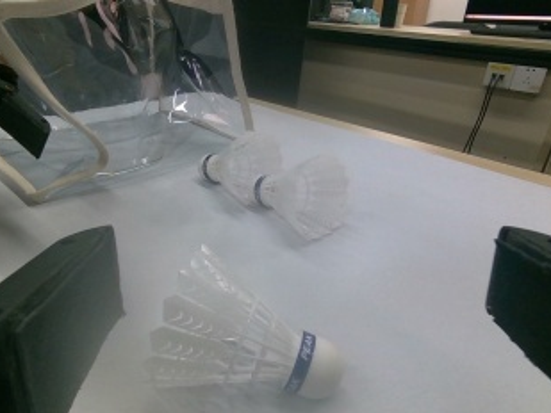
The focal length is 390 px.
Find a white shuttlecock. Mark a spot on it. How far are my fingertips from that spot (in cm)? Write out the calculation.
Where the fingertips would meet: pixel (299, 235), depth ~ 11.2 cm
White shuttlecock: pixel (230, 168), depth ~ 32.2 cm
Ahead = object depth - fingertip depth = 32.2 - 11.2 = 21.0 cm
Right of the fingertips ~ -4.0 cm
Down from the fingertips ~ -4.4 cm
Total distance = sqrt(ahead**2 + right**2 + down**2) = sqrt(21.0**2 + (-4.0)**2 + (-4.4)**2) = 21.8 cm
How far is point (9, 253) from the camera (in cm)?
25.5
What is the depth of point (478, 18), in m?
1.618
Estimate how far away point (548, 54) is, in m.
1.281
